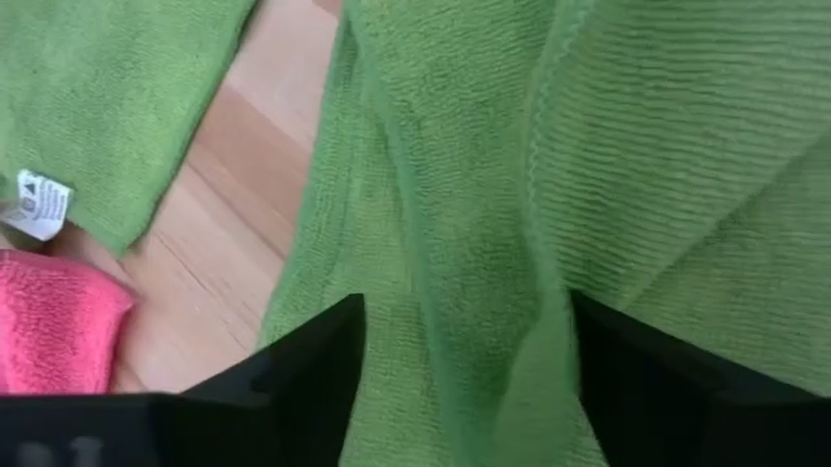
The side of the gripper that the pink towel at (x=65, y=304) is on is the left.
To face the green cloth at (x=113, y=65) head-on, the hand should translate 0.137 meters left and 0.064 meters up.
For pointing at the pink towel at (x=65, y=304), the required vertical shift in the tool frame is down.
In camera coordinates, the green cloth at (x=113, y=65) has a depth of 0.171 meters.
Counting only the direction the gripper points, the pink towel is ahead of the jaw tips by 0.051 meters.
